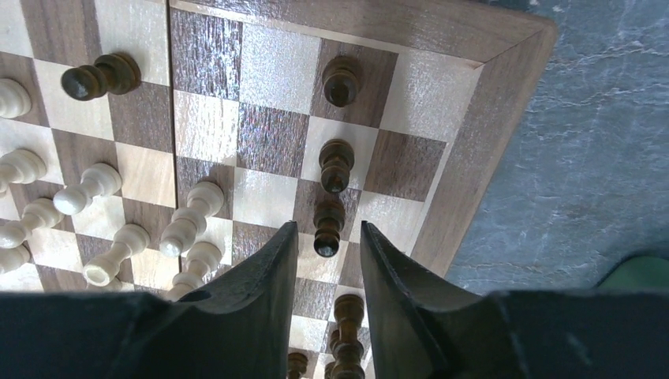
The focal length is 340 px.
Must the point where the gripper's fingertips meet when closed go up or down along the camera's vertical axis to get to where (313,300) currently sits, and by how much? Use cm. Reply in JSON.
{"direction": "down", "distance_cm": 4.6}

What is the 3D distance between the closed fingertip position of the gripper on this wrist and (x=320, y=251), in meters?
0.010

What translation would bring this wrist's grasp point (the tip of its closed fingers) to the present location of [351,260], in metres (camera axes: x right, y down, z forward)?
(0.012, 0.019, 0.030)

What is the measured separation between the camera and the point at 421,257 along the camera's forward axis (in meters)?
0.176

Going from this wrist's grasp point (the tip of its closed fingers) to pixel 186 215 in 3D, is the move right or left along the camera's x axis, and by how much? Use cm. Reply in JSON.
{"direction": "left", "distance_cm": 5.8}

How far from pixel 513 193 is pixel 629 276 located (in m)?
0.084

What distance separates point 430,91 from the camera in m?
0.135

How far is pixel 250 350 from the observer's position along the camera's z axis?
6.6cm

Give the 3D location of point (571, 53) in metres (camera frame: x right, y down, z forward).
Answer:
(0.104, -0.060, 0.147)

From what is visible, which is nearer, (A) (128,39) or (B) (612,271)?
(A) (128,39)

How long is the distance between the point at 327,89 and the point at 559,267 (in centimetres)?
18.4

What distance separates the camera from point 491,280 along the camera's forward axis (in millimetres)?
212

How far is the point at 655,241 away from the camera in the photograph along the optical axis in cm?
19.0

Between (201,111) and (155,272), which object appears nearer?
(201,111)

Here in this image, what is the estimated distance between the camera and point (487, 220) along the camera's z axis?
0.191 metres

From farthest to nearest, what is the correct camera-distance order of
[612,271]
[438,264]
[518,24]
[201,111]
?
[612,271], [438,264], [201,111], [518,24]

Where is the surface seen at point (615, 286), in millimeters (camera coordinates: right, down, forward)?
(163, 55, 194)

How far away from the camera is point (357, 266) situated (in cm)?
18.2

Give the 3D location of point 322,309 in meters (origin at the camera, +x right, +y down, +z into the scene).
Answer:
(-0.006, 0.070, 0.200)

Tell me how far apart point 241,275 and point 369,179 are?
0.273ft

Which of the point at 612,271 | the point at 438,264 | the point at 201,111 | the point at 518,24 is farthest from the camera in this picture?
the point at 612,271

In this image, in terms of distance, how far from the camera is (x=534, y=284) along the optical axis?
21.1 cm

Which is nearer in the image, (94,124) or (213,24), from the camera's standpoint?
(213,24)

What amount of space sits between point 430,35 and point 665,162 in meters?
0.143

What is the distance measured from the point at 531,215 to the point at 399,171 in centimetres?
9.0

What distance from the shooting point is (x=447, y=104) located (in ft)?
0.450

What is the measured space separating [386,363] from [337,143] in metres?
0.087
